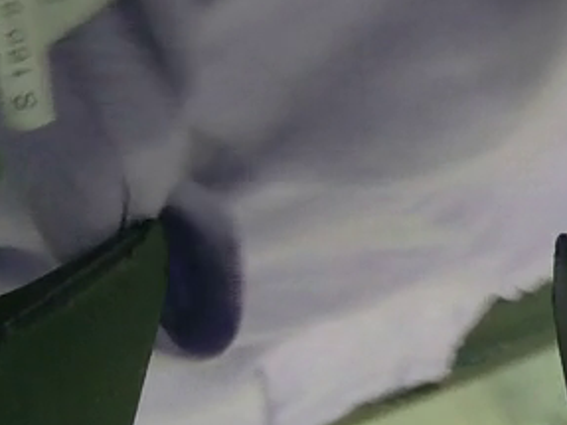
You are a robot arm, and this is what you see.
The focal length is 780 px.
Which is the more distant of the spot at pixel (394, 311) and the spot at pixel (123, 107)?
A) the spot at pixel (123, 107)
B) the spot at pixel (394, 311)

B

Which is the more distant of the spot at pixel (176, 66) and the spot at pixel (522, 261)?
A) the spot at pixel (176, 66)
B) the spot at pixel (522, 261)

B

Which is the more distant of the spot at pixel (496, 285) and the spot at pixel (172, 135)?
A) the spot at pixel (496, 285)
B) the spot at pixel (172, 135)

A

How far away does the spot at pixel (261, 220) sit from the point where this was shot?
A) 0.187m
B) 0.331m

A

